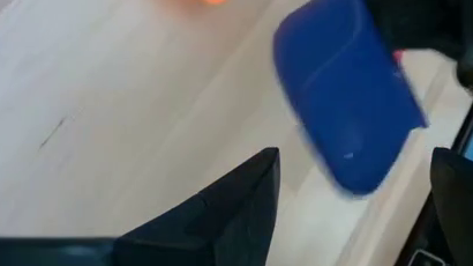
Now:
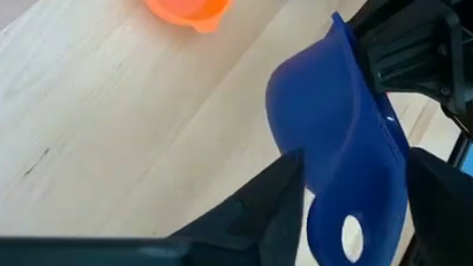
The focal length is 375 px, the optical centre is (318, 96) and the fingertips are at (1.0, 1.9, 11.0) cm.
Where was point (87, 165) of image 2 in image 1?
[102, 136]
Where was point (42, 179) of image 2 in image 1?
[57, 151]
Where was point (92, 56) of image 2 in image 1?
[104, 26]
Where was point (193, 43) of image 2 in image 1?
[203, 14]
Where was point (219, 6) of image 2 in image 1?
out of view
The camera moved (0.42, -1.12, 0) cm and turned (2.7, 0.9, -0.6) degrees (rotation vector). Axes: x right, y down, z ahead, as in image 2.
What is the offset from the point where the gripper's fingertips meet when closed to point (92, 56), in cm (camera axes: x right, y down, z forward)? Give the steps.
Match in image 1: (104, 26)
Lens distortion: small
Corrected for the turn = (104, 26) rotated by (-2.7, -0.9, 0.6) degrees = (98, 41)
Disparity in y = 41 - 56 = -15 px
Pixels from centre = 41 - 96 = -55 px
Depth = (focal length * move down - pixels from centre * move ahead) / disparity = (375 * (-1.12) - (-55) * 0) / (-15) = (-420 - 0) / (-15) = -420 / (-15) = 28.0 cm
Right of the camera ~ -17.1 cm
Down from the camera ~ -3.0 cm
Offset = (right, down, depth) - fingertips = (-17.1, -3.0, 28.0) - (1.0, 1.9, 11.0) = (-18.1, -4.9, 17.0) cm
If I closed now, would that point be between the fingertips? no
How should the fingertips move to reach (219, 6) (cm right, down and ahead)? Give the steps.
Match in image 1: out of view, so can't triangulate
Depth by eye ~ 31.6 cm
Right of the camera = (x - centre x) * depth / focal length = (219 - 318) * 31.6 / 375 = -8.3 cm
Down from the camera = (y - centre y) * depth / focal length = (6 - 96) * 31.6 / 375 = -7.6 cm
Offset = (right, down, depth) - fingertips = (-8.3, -7.6, 31.6) - (1.0, 1.9, 11.0) = (-9.3, -9.5, 20.6) cm
If I closed now, would that point be between the fingertips? no
